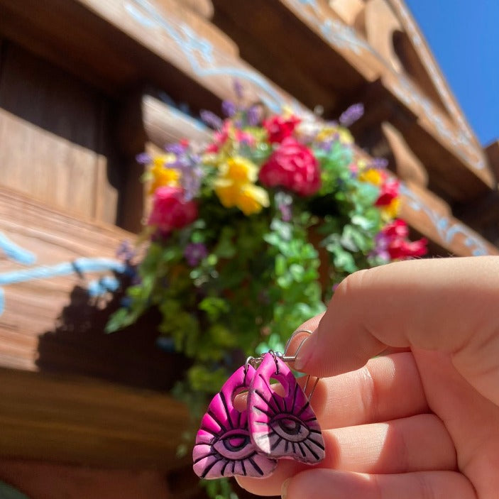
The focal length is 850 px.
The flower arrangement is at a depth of 1.48 metres.
